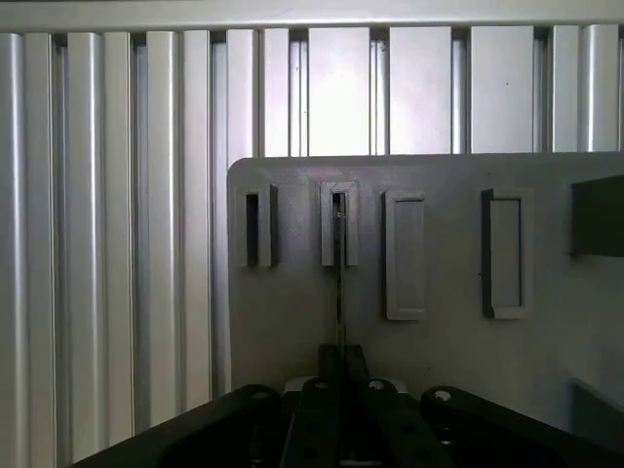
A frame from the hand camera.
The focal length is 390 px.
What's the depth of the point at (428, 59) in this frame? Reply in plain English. I'd estimate 7.3in.
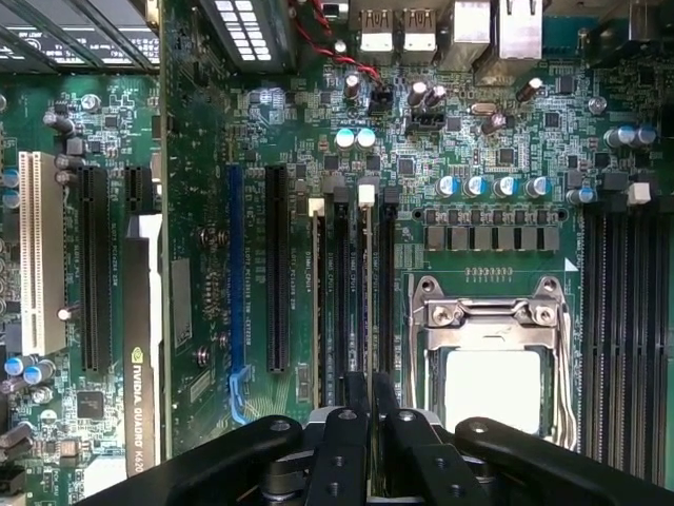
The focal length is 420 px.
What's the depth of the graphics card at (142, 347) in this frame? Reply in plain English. I'd estimate 4.7in.
